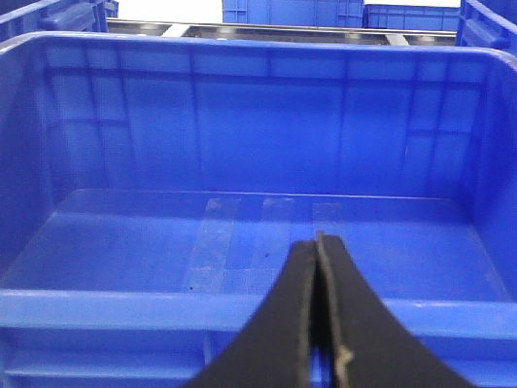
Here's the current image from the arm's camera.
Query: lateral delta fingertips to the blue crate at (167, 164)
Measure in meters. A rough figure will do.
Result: Left 0.13 m
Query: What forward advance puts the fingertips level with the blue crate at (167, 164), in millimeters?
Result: 311 mm
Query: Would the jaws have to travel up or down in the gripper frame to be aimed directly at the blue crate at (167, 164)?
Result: Down
